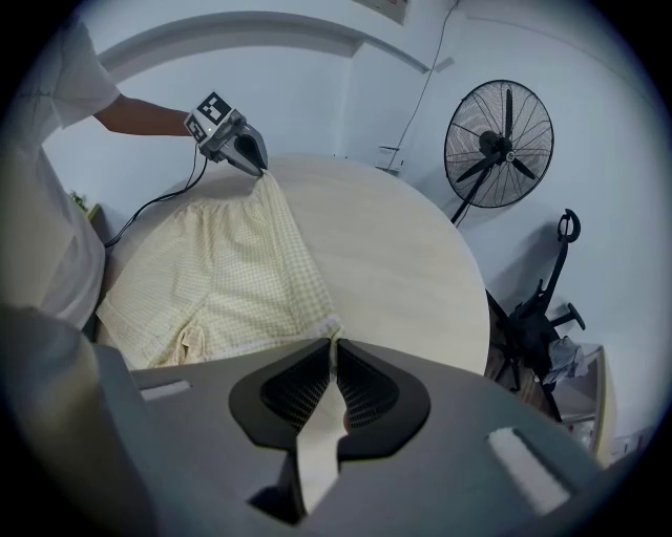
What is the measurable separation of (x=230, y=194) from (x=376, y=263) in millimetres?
402

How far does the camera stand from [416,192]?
0.494m

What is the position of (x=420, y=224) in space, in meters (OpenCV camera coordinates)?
(0.210, -0.096, 0.371)

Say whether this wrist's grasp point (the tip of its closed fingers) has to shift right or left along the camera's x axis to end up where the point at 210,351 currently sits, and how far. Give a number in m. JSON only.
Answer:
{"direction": "left", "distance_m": 0.152}

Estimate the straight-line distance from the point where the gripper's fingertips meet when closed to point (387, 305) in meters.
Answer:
0.146

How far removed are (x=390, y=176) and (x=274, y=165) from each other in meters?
0.433

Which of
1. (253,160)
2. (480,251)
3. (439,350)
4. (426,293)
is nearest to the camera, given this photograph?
(439,350)

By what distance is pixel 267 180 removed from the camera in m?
0.313

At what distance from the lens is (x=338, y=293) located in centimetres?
23.0

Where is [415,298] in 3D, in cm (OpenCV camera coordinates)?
(12.5, 5.8, 23.9)

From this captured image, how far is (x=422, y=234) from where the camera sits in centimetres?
34.8

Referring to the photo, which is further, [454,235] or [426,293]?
[454,235]

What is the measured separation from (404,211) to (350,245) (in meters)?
0.219

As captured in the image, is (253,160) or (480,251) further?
(480,251)

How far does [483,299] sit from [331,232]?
0.344 m

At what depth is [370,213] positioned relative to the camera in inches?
14.48

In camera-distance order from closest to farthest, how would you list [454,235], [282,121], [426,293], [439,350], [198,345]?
[198,345]
[439,350]
[426,293]
[454,235]
[282,121]

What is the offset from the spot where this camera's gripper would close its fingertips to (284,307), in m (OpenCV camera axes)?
(-0.066, 0.008, 0.098)

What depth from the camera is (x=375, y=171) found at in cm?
56.1

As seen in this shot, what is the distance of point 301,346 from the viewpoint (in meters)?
0.095

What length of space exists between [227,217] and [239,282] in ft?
0.531

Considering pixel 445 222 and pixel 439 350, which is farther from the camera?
pixel 445 222

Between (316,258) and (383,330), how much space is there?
0.153 m

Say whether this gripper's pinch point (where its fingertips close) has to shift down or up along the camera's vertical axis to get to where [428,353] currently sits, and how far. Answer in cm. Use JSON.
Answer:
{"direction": "down", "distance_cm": 7.5}

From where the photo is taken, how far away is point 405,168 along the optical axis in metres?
1.352

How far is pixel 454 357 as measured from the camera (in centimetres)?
18.3

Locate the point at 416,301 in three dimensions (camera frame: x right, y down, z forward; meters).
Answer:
(0.126, 0.063, 0.236)
